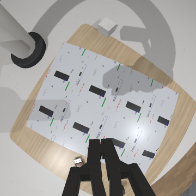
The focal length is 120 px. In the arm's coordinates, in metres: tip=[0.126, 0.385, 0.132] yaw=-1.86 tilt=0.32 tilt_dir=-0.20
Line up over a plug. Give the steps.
Plug: pixel (78, 162)
Where the gripper would land: (97, 125)
Gap right in the picture ~ -0.040 m
Gap up in the picture ~ -0.078 m
Picture right, in the arm's axes = (cos(yaw), sin(yaw)) = (cos(-1.86), sin(-1.86)) = (-0.285, -0.958)
Picture up, in the arm's axes = (-sin(yaw), cos(yaw)) = (0.958, -0.285)
Move = gap right * picture right + gap up * picture up = -0.040 * (-0.285, -0.958) + (-0.078) * (0.958, -0.285) = (-0.063, 0.061) m
Goal = tip + move = (0.126, 0.385) + (-0.063, 0.061) = (0.063, 0.446) m
Length of the move = sqrt((-0.063)**2 + 0.061**2) = 0.088 m
Lined up already (within 0.02 m)? 0.088 >= 0.02, so no
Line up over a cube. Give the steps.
Cube: pixel (106, 27)
Where the gripper would land: (97, 125)
Gap right in the picture ~ 0.028 m
Gap up in the picture ~ 0.201 m
Picture right, in the arm's axes = (cos(yaw), sin(yaw)) = (cos(-1.86), sin(-1.86)) = (-0.285, -0.958)
Picture up, in the arm's axes = (-sin(yaw), cos(yaw)) = (0.958, -0.285)
Move = gap right * picture right + gap up * picture up = 0.028 * (-0.285, -0.958) + 0.201 * (0.958, -0.285) = (0.185, -0.084) m
Goal = tip + move = (0.126, 0.385) + (0.185, -0.084) = (0.311, 0.301) m
Length of the move = sqrt(0.185**2 + (-0.084)**2) = 0.203 m
Lined up already (within 0.02 m)? 0.203 >= 0.02, so no
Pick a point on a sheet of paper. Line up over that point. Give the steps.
Sheet of paper: pixel (102, 106)
Where the gripper would land: (97, 125)
Gap right in the picture ~ 0.011 m
Gap up in the picture ~ 0.039 m
Picture right, in the arm's axes = (cos(yaw), sin(yaw)) = (cos(-1.86), sin(-1.86)) = (-0.285, -0.958)
Picture up, in the arm's axes = (-sin(yaw), cos(yaw)) = (0.958, -0.285)
Move = gap right * picture right + gap up * picture up = 0.011 * (-0.285, -0.958) + 0.039 * (0.958, -0.285) = (0.034, -0.022) m
Goal = tip + move = (0.126, 0.385) + (0.034, -0.022) = (0.160, 0.363) m
Length of the move = sqrt(0.034**2 + (-0.022)**2) = 0.040 m
Lined up already (within 0.02 m)? 0.040 >= 0.02, so no
